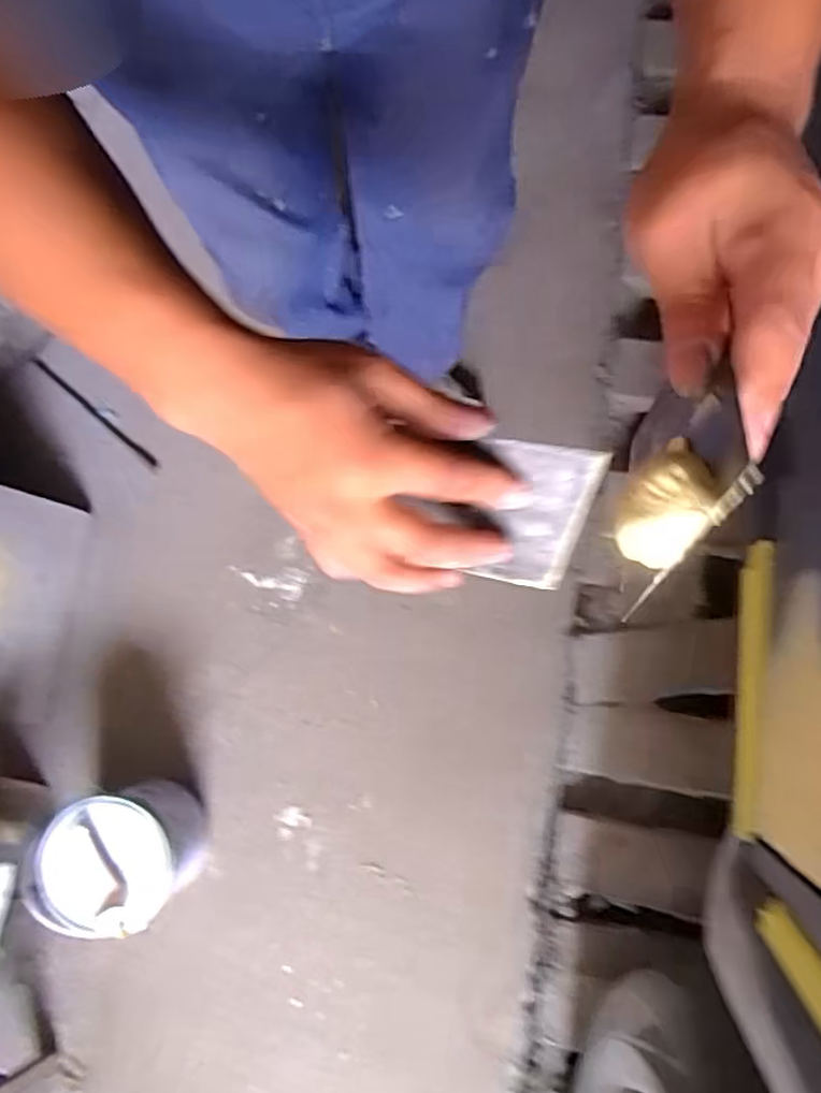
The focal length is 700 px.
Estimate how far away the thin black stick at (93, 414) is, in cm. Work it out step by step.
Endpoints: (32, 359), (158, 469)
True span ~ 26.0 cm
Apparent span = sqrt((158 - 32)**2 + (469 - 359)**2) = 167 px
Distance = focal length * true span / apparent span = 700 * 26.0 / 167 = 109.0 cm
